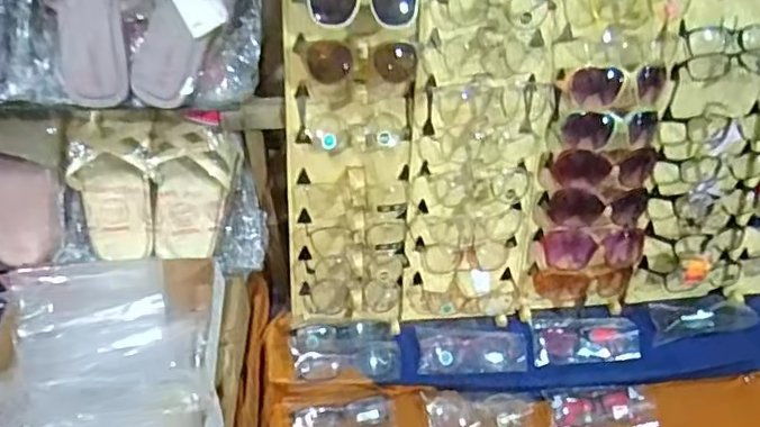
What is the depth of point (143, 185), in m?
0.761
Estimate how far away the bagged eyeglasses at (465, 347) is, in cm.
89.7
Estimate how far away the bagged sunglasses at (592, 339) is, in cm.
91.6
